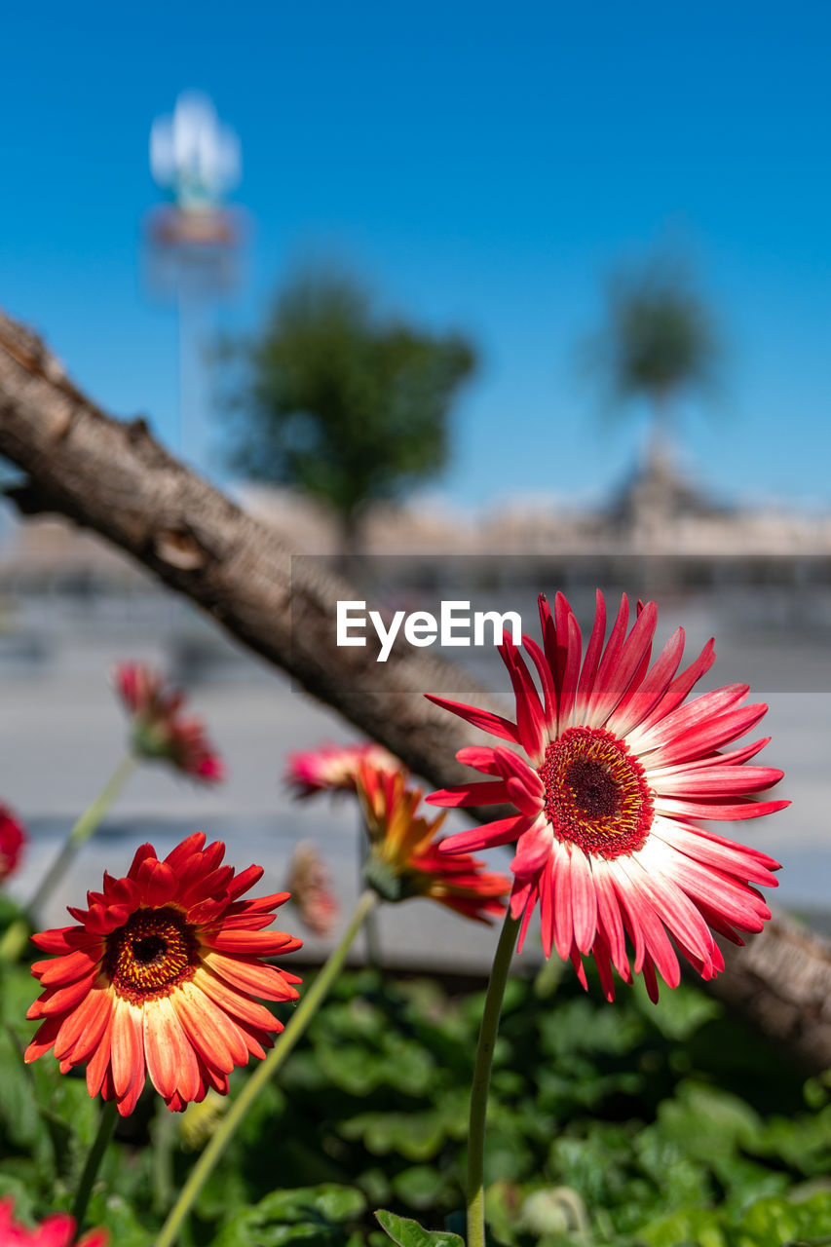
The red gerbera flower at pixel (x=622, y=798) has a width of 10 centimetres.
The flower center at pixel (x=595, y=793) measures 3 centimetres across.
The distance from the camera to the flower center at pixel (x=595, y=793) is 38 centimetres.
